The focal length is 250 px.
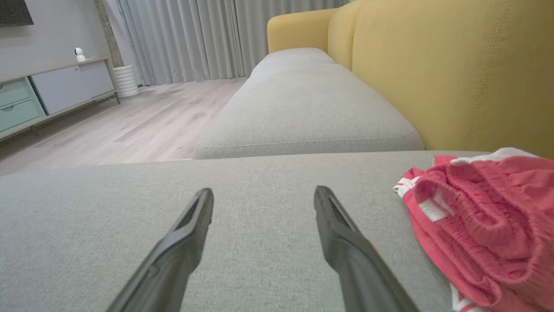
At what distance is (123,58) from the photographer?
3.32 metres

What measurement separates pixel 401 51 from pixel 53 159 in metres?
1.98

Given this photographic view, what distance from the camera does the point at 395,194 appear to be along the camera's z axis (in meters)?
0.30

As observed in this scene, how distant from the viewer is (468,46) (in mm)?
494

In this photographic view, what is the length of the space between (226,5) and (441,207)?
3.79 metres

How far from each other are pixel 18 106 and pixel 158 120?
98.6 cm

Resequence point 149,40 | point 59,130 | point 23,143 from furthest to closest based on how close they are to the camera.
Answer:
1. point 149,40
2. point 59,130
3. point 23,143

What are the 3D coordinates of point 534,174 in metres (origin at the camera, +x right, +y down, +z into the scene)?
(0.206, 0.015, 0.204)

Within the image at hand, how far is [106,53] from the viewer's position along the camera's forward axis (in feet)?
9.84

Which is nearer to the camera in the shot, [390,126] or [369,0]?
[390,126]

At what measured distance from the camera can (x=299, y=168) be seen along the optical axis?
378 mm

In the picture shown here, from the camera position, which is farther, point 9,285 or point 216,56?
point 216,56

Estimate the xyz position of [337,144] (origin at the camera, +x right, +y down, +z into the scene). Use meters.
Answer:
(0.132, -0.024, 0.570)

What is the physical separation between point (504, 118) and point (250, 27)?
3463 millimetres

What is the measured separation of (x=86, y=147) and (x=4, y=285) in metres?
1.79

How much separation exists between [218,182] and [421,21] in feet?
2.16

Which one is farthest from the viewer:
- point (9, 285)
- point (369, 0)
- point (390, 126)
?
point (369, 0)

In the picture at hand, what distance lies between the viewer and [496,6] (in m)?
0.44

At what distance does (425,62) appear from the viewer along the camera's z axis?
2.100 feet

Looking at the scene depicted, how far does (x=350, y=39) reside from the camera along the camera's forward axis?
1.53 m

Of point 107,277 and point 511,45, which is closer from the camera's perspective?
point 107,277

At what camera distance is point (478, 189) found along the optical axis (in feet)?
0.70

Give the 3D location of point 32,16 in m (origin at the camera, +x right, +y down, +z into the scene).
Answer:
(-2.191, -1.269, 2.116)
